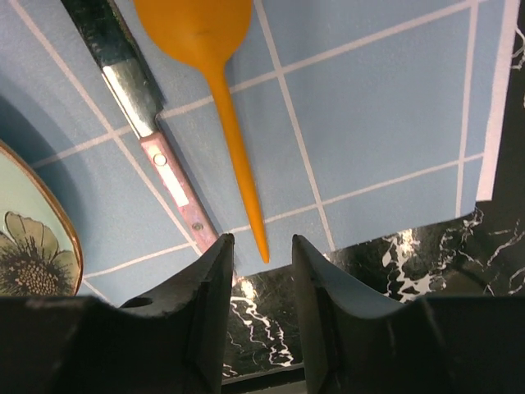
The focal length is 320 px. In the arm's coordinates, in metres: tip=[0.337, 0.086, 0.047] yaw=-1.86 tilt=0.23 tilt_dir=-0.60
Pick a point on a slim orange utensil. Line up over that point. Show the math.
Slim orange utensil: pixel (199, 32)
Where the gripper would land: (257, 197)
Error right in the image ≈ -0.020 m
Error up in the image ≈ 0.085 m
Image right, in the arm's axes = (cos(yaw), sin(yaw)) = (cos(-1.86), sin(-1.86)) = (-0.285, -0.958)
Image up, in the arm's axes = (-sin(yaw), cos(yaw)) = (0.958, -0.285)
Move = error right * image right + error up * image up = -0.020 * (-0.285, -0.958) + 0.085 * (0.958, -0.285) = (0.087, -0.005) m
New position = tip + move = (0.337, 0.086) + (0.087, -0.005) = (0.424, 0.081) m
Distance to move = sqrt(0.087^2 + (-0.005)^2) = 0.087 m
Lined up already (within 0.02 m)? 0.087 >= 0.02, so no
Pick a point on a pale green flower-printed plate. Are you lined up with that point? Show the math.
Pale green flower-printed plate: pixel (41, 254)
Where the gripper would land: (257, 197)
Error right in the image ≈ -0.125 m
Error up in the image ≈ -0.027 m
Image right, in the arm's axes = (cos(yaw), sin(yaw)) = (cos(-1.86), sin(-1.86)) = (-0.285, -0.958)
Image up, in the arm's axes = (-sin(yaw), cos(yaw)) = (0.958, -0.285)
Move = error right * image right + error up * image up = -0.125 * (-0.285, -0.958) + (-0.027) * (0.958, -0.285) = (0.010, 0.127) m
New position = tip + move = (0.337, 0.086) + (0.010, 0.127) = (0.347, 0.213) m
Distance to move = sqrt(0.010^2 + 0.127^2) = 0.127 m
Lined up (within 0.02 m)? 0.127 >= 0.02, so no
